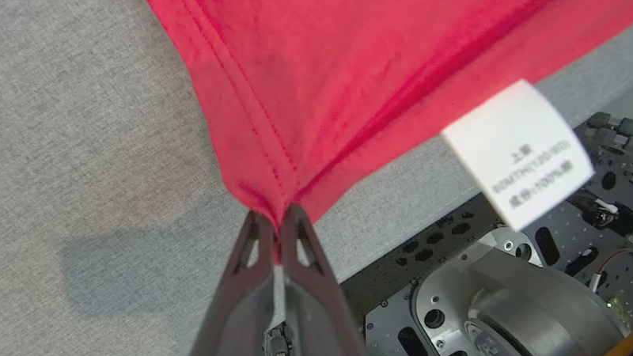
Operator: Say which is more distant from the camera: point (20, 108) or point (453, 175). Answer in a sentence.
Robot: It would be point (453, 175).
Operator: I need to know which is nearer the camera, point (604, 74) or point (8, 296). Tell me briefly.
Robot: Should be point (8, 296).
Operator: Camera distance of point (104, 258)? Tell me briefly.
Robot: Depth: 0.178 metres.
